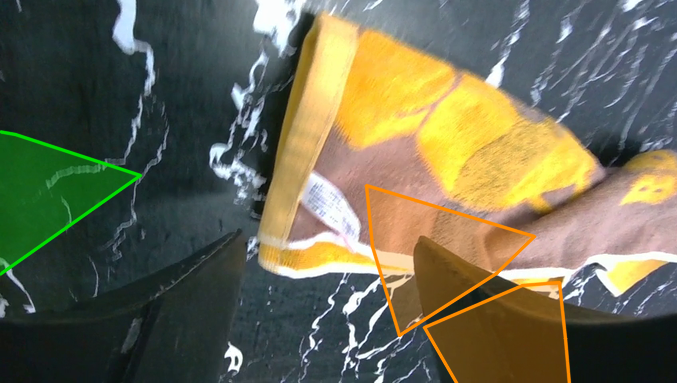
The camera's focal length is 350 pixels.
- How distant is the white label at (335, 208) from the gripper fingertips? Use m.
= 0.029
